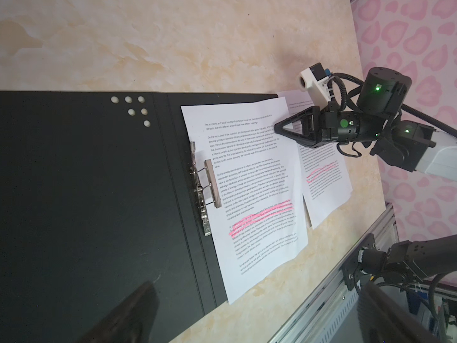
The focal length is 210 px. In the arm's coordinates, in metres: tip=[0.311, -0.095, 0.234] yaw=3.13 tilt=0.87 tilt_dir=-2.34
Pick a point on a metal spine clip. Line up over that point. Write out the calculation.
Metal spine clip: at (208, 167)
Spot straight below the gripper: (139, 236)
Error right in the picture: about 0.079 m
Error up in the picture: about 0.086 m
Picture right, in the arm's axes = (cos(yaw), sin(yaw)) = (cos(3.13), sin(3.13)) = (-1.000, 0.012)
Picture up, in the arm's axes = (-sin(yaw), cos(yaw)) = (-0.012, -1.000)
Move = error right * picture right + error up * picture up = 0.079 * (-1.000, 0.012) + 0.086 * (-0.012, -1.000) = (-0.080, -0.085) m
Goal = tip + move = (0.311, -0.095) + (-0.080, -0.085) = (0.231, -0.180) m
Distance to move = sqrt((-0.080)^2 + (-0.085)^2) = 0.117 m
Lined up already (within 0.02 m)? 0.117 >= 0.02, so no
